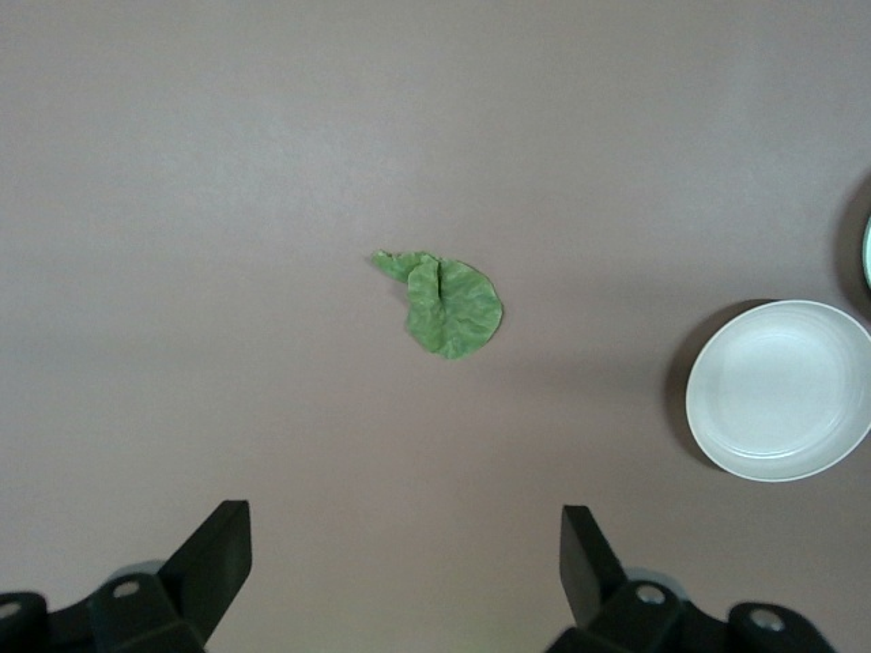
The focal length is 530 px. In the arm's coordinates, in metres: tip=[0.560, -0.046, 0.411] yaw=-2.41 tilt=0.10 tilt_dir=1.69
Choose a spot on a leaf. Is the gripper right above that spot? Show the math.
Leaf: at (455, 306)
Going straight down, the gripper lands at: (452, 326)
Error right in the image ≈ 0.003 m
Error up in the image ≈ 0.021 m
Image right, in the arm's axes = (cos(yaw), sin(yaw)) = (cos(-2.41), sin(-2.41)) = (-0.744, -0.668)
Image up, in the arm's axes = (-sin(yaw), cos(yaw)) = (0.668, -0.744)
Move = error right × image right + error up × image up = 0.003 × (-0.744, -0.668) + 0.021 × (0.668, -0.744) = (0.012, -0.018) m
New position = tip + move = (0.560, -0.046) + (0.012, -0.018) = (0.572, -0.064) m
Length of the move = √(0.012² + (-0.018)²) = 0.022 m
Lined up (within 0.02 m)? 0.022 ≥ 0.02, so no
